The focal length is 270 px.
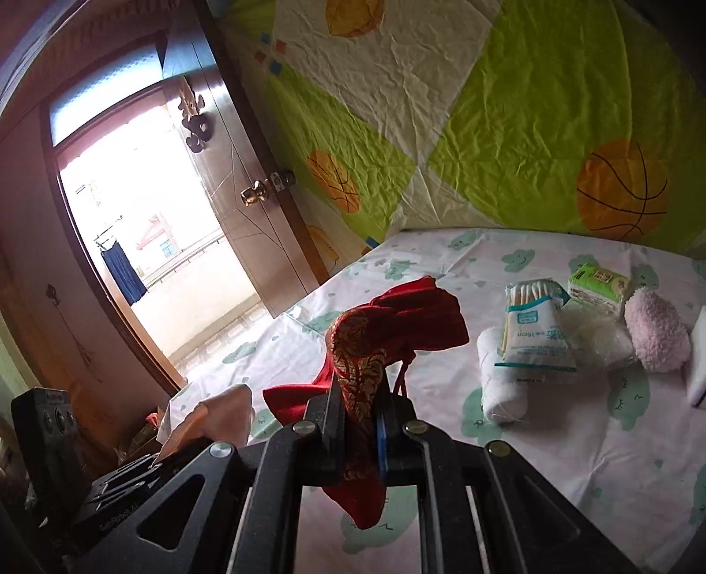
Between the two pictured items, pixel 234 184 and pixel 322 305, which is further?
pixel 234 184

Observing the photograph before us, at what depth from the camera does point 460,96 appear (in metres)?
0.265

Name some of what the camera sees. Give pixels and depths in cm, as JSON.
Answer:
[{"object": "red pouch", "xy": [388, 326], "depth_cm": 12.0}, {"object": "white roll", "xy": [503, 379], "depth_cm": 15.9}]

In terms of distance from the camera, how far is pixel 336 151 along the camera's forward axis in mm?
496

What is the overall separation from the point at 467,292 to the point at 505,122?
0.232 m

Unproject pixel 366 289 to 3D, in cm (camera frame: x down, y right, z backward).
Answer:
(-2.2, 1.6, -41.1)

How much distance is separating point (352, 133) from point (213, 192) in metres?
0.855

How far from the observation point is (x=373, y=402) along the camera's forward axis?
93 mm

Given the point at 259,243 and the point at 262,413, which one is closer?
the point at 262,413

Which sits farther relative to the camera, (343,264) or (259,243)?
(259,243)

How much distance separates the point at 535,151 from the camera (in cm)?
24.7

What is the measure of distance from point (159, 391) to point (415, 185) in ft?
5.533

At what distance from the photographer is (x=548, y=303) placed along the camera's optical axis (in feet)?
0.584

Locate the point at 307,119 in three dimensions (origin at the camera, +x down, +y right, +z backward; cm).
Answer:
(-39.9, -10.5, -48.3)

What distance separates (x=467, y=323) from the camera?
26.2cm

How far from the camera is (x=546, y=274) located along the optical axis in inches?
10.69

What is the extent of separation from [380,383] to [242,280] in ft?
9.783

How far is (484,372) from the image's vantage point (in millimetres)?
180
